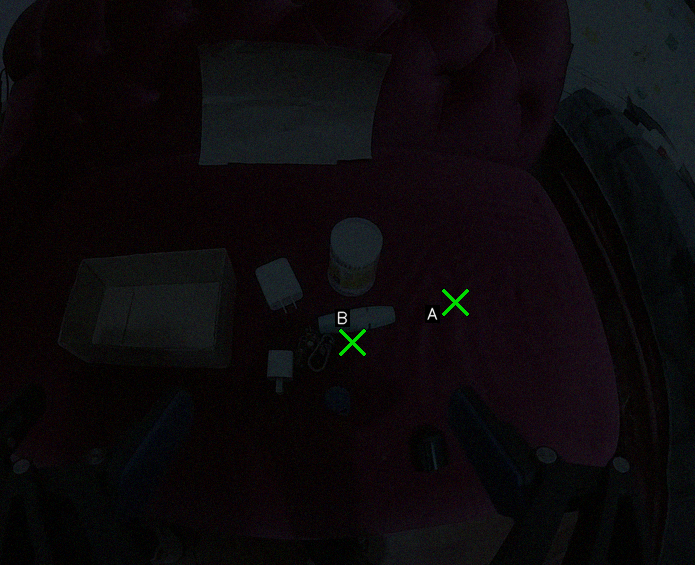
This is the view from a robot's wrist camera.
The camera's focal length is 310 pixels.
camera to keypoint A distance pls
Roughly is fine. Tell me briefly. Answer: About 38 centimetres from the camera.
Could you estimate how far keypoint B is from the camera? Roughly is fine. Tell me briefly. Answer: 35 centimetres or so.
